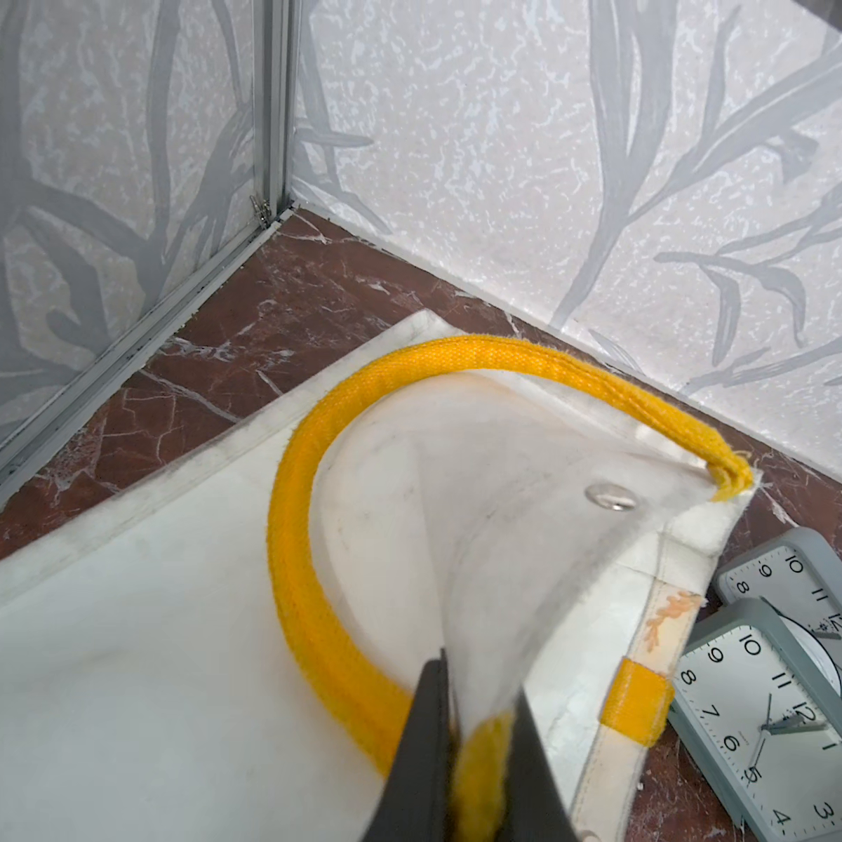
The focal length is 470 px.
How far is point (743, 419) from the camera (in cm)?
65.8
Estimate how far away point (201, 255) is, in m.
0.523
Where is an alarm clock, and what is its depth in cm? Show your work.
Location: (800, 776)
Edges: (716, 793), (841, 701)
Span in the image = sqrt((841 - 716)^2 + (793 - 701)^2) = 155 px
True span: about 11.0 cm
Distance from the camera = focal length * true span / span in the image = 470 * 11.0 / 155 = 33.4 cm
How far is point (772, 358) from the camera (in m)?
0.596
